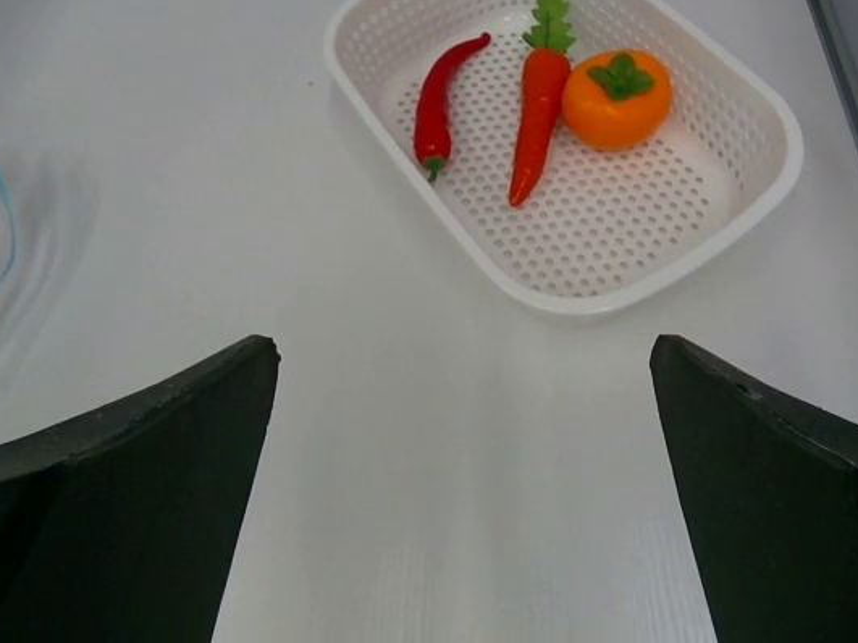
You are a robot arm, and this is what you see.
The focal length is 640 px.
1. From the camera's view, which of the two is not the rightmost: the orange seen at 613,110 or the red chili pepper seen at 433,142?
the red chili pepper
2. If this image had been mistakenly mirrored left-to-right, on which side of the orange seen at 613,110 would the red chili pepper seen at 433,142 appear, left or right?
right
